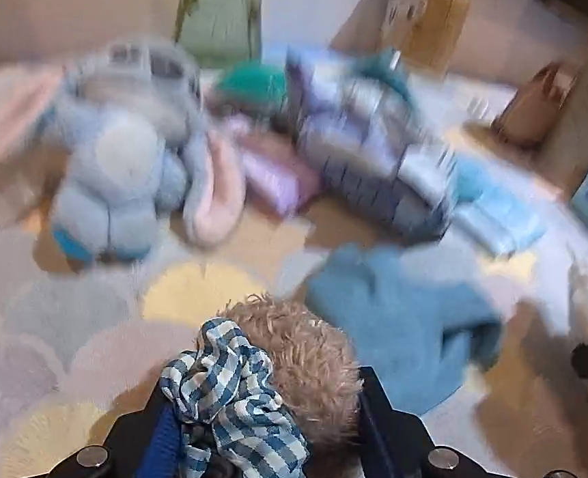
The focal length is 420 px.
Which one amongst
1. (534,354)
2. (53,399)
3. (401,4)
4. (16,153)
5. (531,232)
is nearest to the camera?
(53,399)

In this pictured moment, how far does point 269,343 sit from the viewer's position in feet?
0.37

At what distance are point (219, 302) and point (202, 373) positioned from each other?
0.279ft

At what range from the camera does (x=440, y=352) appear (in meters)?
0.17

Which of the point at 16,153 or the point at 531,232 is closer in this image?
the point at 16,153

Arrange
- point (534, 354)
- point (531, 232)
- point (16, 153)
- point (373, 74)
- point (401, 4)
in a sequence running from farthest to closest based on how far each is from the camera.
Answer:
point (401, 4), point (531, 232), point (373, 74), point (534, 354), point (16, 153)

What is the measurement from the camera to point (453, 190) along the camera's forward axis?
20.8 centimetres

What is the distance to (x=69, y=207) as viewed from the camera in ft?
0.55

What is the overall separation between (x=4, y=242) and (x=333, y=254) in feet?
0.57

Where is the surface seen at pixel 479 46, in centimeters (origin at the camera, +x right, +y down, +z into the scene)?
(28.6, -29.8, 55.2)

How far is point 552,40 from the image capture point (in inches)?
22.53

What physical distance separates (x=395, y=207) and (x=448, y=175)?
33mm

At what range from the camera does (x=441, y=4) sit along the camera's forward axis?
0.39 m

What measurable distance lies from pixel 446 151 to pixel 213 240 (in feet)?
0.43

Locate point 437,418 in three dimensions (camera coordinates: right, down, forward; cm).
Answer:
(6.4, 7.7, 16.4)

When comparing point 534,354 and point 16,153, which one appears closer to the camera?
point 16,153

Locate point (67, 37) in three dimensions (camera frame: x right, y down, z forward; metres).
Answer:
(-0.238, -0.224, 0.369)

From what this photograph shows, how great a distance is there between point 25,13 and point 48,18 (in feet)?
0.09

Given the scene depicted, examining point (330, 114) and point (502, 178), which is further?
point (502, 178)

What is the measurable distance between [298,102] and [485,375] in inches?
6.82

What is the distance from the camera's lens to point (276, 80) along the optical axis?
283mm

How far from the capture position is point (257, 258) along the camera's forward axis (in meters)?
0.21

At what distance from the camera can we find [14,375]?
0.450ft
